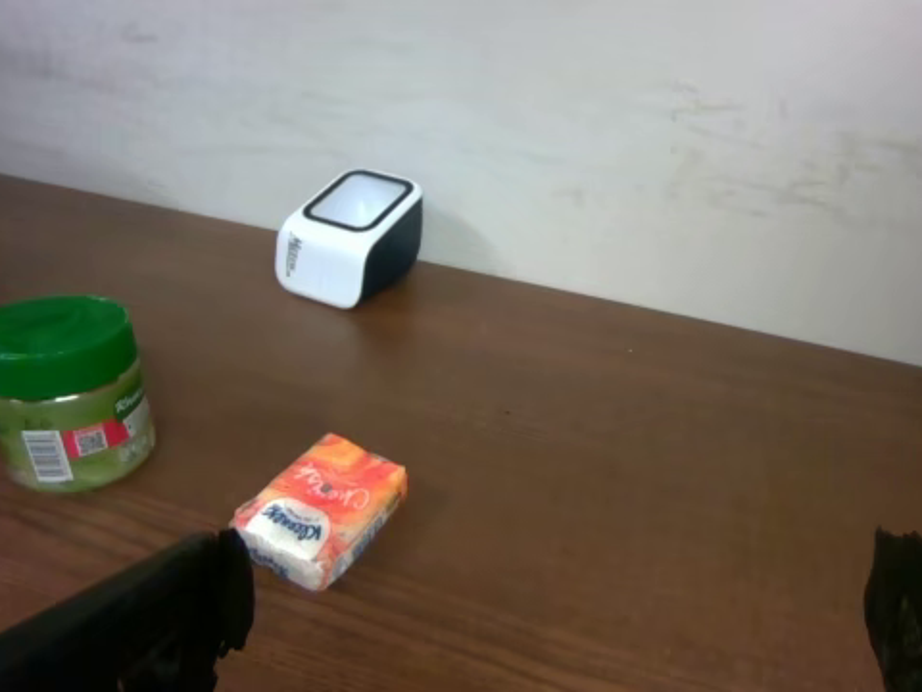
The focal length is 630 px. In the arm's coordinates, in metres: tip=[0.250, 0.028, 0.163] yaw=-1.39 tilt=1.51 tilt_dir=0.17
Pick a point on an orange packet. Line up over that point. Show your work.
Orange packet: pixel (310, 521)
Going straight down, the gripper lands: below the image
Offset right in the image ~ -0.092 m
Offset up in the image ~ 0.151 m
Image right, in the arm's axes = (cos(yaw), sin(yaw)) = (cos(-1.39), sin(-1.39)) = (0.180, -0.984)
Image up, in the arm's axes = (-sin(yaw), cos(yaw)) = (0.984, 0.180)
Move = offset right * image right + offset up * image up = -0.092 * (0.180, -0.984) + 0.151 * (0.984, 0.180) = (0.132, 0.118) m
Goal = tip + move = (0.250, 0.028) + (0.132, 0.118) = (0.382, 0.146) m
Distance to move = sqrt(0.132**2 + 0.118**2) = 0.177 m
Lined up before the move (within 0.02 m)? 0.177 >= 0.02, so no
